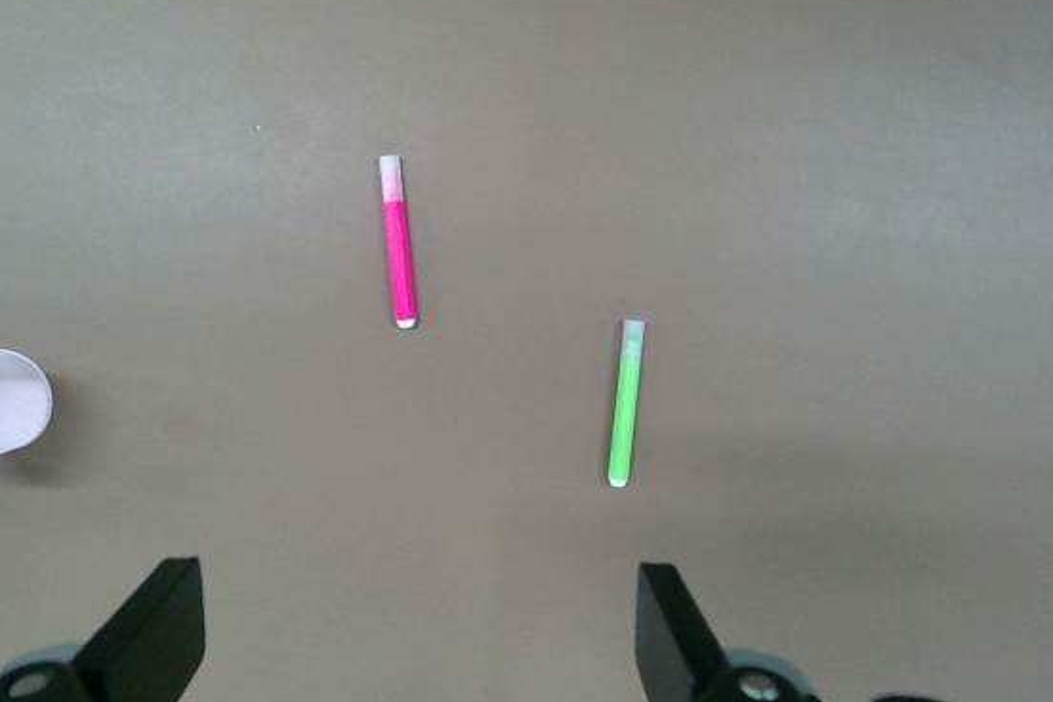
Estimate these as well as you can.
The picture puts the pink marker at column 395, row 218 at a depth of 0.566 metres.
